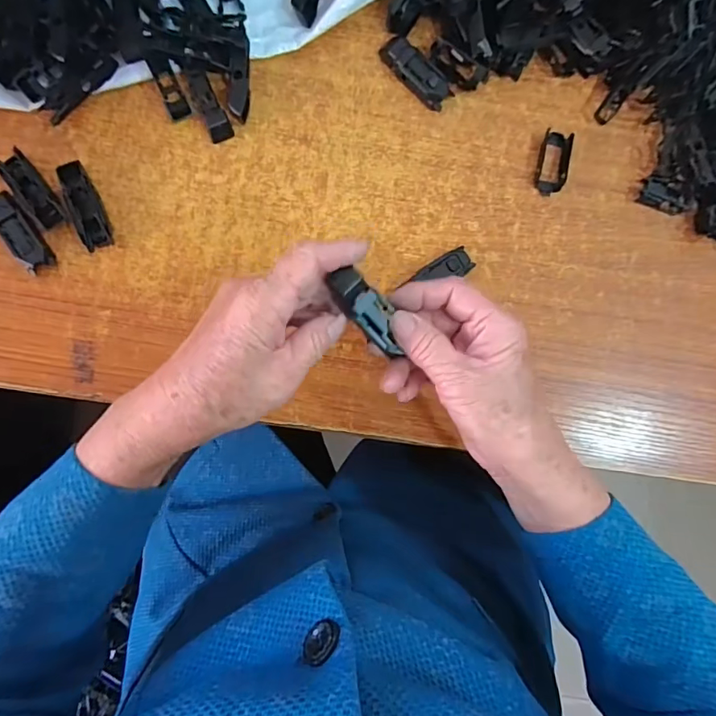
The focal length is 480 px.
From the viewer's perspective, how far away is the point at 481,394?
268 mm

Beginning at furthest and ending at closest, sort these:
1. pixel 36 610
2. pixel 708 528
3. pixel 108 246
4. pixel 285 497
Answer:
pixel 708 528 → pixel 285 497 → pixel 108 246 → pixel 36 610

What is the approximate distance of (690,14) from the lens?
38.2 cm

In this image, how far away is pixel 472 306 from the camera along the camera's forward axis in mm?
282

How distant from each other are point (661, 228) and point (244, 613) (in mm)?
421

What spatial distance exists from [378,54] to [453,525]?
39.8 centimetres

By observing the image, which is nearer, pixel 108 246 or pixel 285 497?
pixel 108 246

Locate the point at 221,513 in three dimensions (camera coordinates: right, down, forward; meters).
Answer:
(-0.120, 0.138, 0.419)

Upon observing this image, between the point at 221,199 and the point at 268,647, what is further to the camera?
the point at 221,199

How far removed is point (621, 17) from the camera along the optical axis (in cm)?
39.8

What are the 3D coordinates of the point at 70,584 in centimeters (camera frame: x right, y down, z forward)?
(-15.3, 12.1, 25.0)

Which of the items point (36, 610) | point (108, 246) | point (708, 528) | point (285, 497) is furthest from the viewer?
point (708, 528)

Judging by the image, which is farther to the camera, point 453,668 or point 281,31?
point 281,31

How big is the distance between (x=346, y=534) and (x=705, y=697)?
22.5 cm

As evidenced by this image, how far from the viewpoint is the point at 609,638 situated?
28.1 centimetres

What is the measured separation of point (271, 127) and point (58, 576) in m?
0.339

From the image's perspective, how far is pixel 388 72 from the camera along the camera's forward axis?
39.6 cm

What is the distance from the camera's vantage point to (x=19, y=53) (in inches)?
13.90

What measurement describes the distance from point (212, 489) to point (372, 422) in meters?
0.180

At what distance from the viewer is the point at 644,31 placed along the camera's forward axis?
38.8 cm

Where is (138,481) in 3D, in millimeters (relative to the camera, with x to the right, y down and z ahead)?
(-117, 66, 253)

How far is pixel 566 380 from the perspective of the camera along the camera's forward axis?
388 millimetres

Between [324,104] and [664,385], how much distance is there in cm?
35.3
